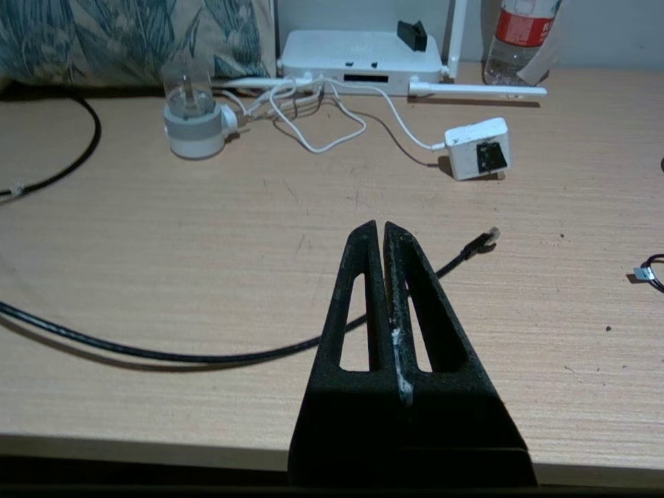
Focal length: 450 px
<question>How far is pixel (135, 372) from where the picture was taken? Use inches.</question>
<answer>12.4</answer>
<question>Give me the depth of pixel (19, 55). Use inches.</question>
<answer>20.5</answer>
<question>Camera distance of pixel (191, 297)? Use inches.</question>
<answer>14.1</answer>
